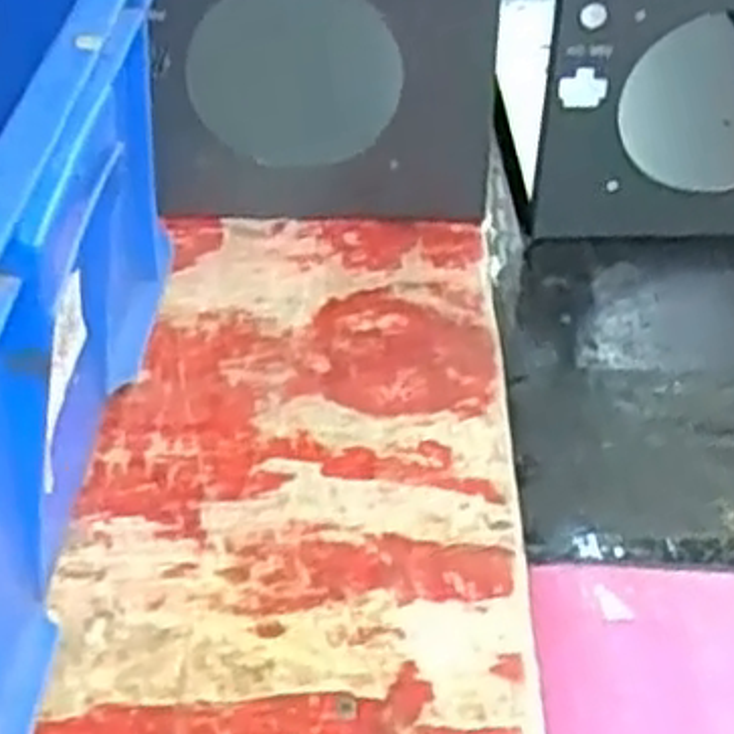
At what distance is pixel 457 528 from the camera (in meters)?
0.548

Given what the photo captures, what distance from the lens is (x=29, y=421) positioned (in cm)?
45.2

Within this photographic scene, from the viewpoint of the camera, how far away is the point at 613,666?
1.642 ft

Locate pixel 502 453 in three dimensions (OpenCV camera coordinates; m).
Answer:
(0.062, 0.039, 0.585)

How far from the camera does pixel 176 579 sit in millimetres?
524

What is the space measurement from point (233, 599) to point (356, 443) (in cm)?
10.0

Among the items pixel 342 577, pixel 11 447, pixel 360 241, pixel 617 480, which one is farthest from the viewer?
pixel 360 241

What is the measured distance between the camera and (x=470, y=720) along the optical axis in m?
0.479

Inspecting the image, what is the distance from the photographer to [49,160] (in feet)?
1.359

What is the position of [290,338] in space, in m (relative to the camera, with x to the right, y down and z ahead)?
(-0.038, -0.014, 0.643)

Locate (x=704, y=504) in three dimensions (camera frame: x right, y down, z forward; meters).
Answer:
(0.152, 0.061, 0.579)

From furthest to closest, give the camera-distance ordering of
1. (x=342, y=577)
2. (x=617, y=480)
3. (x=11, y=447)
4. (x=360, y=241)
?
(x=360, y=241) > (x=617, y=480) > (x=342, y=577) > (x=11, y=447)

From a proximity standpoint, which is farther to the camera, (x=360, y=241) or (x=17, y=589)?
(x=360, y=241)

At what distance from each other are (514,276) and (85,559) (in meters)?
0.298

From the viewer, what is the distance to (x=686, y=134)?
0.702 m

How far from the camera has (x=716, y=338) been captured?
0.670 metres

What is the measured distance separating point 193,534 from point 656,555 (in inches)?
7.77

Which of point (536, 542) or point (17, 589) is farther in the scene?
point (536, 542)

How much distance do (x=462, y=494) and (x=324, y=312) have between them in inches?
5.66

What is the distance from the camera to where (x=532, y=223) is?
2.417ft

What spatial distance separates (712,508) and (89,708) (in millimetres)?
278

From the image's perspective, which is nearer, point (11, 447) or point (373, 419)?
point (11, 447)

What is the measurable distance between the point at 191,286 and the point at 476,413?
173 millimetres
